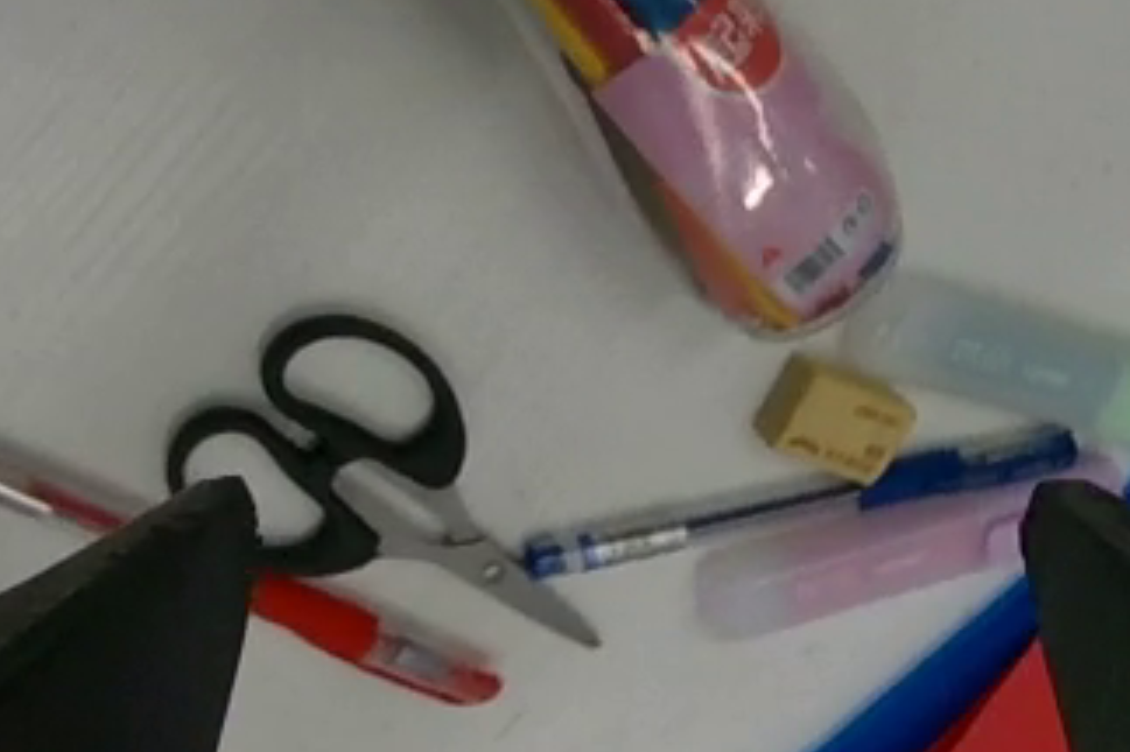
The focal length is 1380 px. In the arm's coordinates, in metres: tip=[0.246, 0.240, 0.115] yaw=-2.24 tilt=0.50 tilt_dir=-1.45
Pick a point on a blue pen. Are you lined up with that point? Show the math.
Blue pen: pixel (1037, 452)
Where the gripper would land: (382, 115)
Offset right in the image ≈ 0.154 m
Offset up in the image ≈ -0.110 m
Image right, in the arm's axes = (cos(yaw), sin(yaw)) = (cos(-2.24), sin(-2.24)) = (-0.620, -0.784)
Image up, in the arm's axes = (-sin(yaw), cos(yaw)) = (0.784, -0.620)
Move = offset right × image right + offset up × image up = 0.154 × (-0.620, -0.784) + (-0.110) × (0.784, -0.620) = (-0.182, -0.053) m
New position = tip + move = (0.246, 0.240) + (-0.182, -0.053) = (0.064, 0.187) m
Length of the move = √((-0.182)² + (-0.053)²) = 0.190 m
Lined up (within 0.02 m)? 0.190 ≥ 0.02, so no
